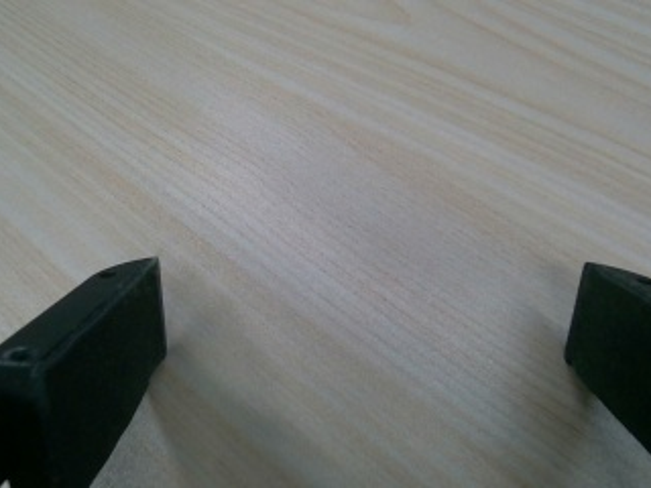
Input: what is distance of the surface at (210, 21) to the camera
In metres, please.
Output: The camera is 0.152 metres from the surface at (210, 21).
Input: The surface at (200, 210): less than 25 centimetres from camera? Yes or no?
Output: Yes.
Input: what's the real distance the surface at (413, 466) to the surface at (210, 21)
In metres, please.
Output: Close to 0.149 metres.
